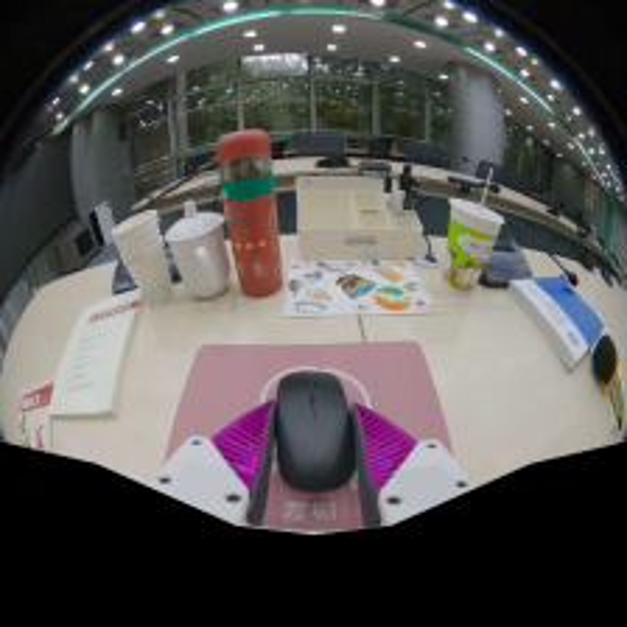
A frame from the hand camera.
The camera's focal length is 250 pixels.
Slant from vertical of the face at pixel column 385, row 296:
90°
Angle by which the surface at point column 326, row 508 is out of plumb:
90°
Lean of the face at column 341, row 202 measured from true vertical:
54°
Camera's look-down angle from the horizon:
42°
